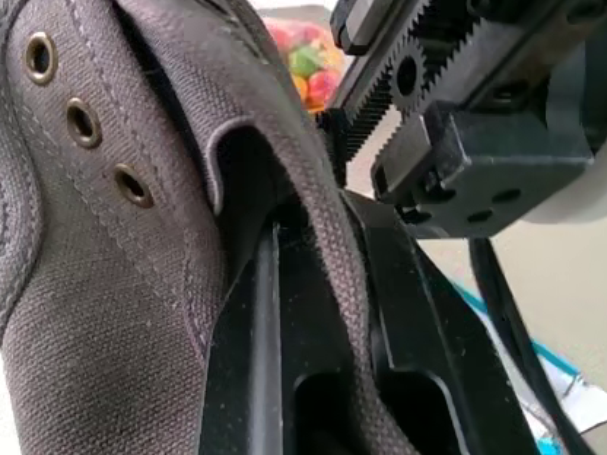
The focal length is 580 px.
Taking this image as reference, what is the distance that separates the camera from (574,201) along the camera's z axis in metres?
0.128

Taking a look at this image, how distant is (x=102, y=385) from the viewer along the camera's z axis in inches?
3.57

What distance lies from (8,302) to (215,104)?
0.052 metres

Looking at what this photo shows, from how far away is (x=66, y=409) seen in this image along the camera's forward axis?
0.292 feet

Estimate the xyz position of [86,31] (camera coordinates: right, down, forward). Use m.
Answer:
(-0.031, -0.028, 0.079)

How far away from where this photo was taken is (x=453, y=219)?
4.55 inches

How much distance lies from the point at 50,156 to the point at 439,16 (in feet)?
0.244

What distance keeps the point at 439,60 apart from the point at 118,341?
0.076 m

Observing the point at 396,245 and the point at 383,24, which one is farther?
the point at 383,24

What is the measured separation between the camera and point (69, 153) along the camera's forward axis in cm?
9.0

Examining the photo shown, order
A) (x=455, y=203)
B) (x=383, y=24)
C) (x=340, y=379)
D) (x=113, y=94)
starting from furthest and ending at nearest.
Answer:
(x=383, y=24) → (x=455, y=203) → (x=113, y=94) → (x=340, y=379)

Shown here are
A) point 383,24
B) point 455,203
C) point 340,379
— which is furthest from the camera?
point 383,24

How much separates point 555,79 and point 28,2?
88mm

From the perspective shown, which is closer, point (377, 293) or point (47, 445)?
point (377, 293)

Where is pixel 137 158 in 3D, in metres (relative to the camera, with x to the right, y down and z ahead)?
(-0.025, -0.010, 0.084)

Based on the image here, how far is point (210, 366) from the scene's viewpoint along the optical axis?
61 mm

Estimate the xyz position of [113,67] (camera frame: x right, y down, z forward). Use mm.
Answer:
(-27, -23, 79)

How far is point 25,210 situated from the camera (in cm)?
9.3

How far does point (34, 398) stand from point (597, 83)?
112mm

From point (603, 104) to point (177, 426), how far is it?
9.6 cm

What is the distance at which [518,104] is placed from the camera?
0.321ft

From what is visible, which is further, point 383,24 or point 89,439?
point 383,24

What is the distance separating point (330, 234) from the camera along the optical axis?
67 mm
